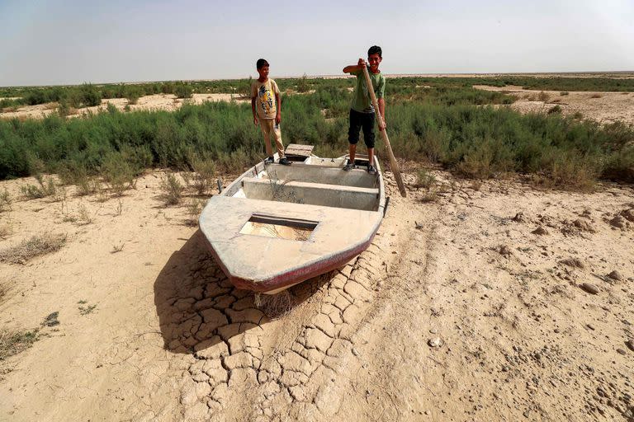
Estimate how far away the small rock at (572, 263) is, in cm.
332.6
